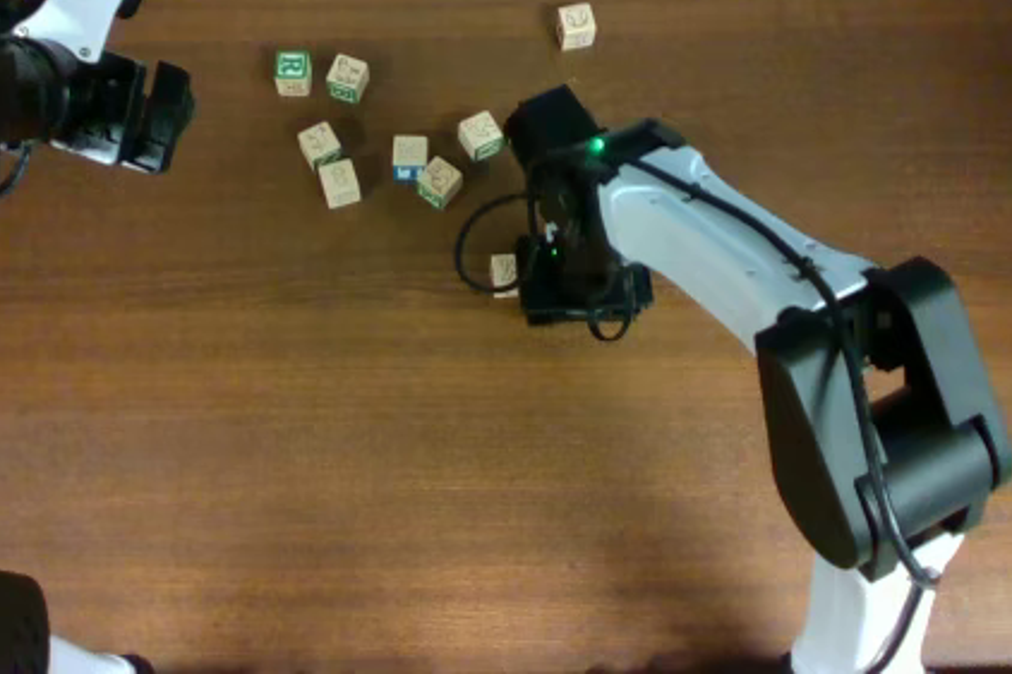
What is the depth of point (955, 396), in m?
0.50
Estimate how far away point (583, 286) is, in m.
0.80
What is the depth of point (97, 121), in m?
0.65
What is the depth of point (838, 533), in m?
0.51
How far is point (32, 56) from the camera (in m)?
0.60
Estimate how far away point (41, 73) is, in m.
0.60
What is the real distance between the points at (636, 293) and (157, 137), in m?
0.38
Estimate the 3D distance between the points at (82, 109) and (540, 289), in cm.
36.5
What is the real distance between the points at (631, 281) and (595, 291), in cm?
4.7
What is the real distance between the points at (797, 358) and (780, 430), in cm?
5.2
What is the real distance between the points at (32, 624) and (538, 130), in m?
0.45
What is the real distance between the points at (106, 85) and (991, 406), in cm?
50.2
